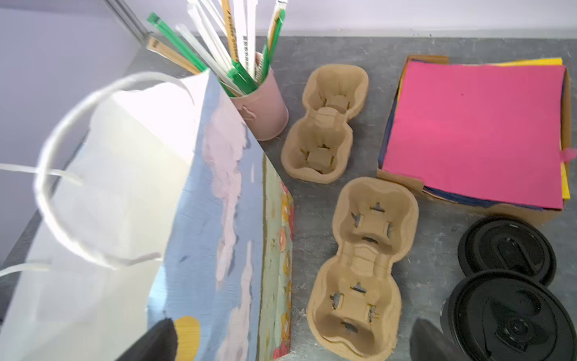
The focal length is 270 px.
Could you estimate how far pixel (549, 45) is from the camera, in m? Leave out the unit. 0.437
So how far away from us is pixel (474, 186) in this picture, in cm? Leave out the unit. 33.5
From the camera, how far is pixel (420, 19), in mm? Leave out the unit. 528
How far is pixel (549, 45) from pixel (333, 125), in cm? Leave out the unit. 38.3
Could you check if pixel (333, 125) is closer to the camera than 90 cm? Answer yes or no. yes
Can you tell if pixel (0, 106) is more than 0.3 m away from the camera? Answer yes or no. yes
